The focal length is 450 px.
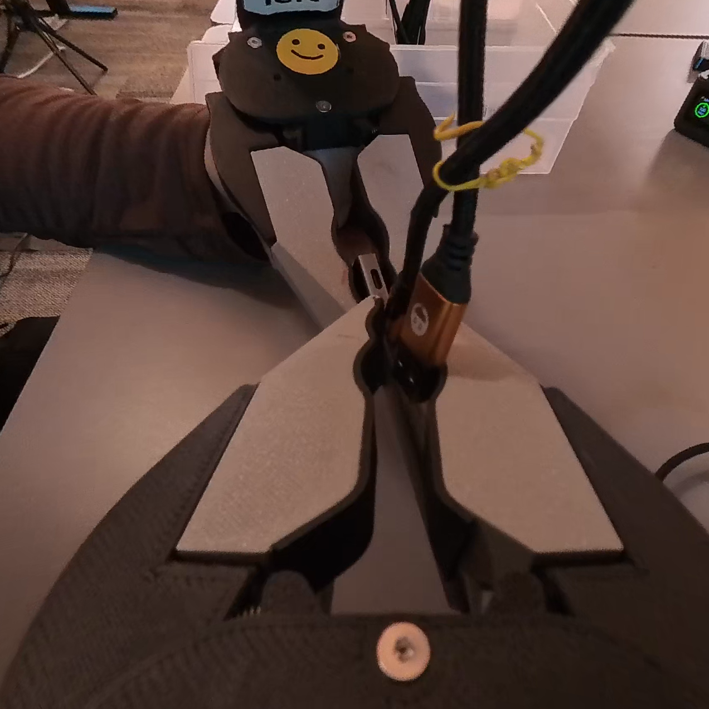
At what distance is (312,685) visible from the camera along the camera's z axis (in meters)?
0.049

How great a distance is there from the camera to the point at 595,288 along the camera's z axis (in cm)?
29.3

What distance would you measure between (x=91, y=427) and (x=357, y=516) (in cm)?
22.7

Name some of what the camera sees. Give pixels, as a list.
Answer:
- clear plastic box (504, 63)
- yellow tie (492, 167)
- black cable (472, 40)

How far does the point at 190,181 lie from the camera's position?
28.3 cm

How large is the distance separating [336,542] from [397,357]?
0.057 m

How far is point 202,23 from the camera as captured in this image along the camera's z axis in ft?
8.238

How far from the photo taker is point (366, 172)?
0.584ft

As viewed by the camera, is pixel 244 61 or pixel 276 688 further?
pixel 244 61

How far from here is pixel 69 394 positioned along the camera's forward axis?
0.266m

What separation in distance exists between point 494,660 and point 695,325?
12.23 inches

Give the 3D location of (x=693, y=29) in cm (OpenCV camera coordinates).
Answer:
(46.2, -44.2, 55.1)

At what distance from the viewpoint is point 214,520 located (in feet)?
0.233

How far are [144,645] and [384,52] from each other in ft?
0.719

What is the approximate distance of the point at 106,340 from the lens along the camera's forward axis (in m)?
0.287

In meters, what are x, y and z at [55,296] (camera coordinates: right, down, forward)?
(-0.828, -0.165, 1.365)
